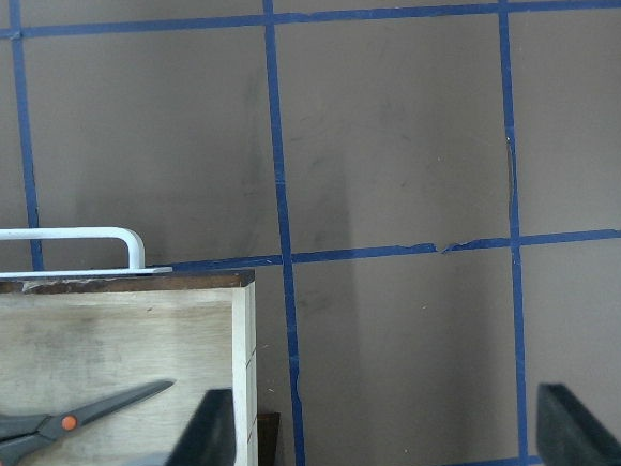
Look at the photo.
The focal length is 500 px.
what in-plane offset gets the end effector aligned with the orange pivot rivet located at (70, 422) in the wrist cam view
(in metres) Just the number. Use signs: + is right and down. -0.220, 0.118
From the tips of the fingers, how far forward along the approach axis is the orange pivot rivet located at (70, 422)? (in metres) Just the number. 0.203
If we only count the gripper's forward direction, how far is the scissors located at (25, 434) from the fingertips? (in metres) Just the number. 0.200
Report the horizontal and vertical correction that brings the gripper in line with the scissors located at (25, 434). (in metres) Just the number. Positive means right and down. -0.253, 0.126
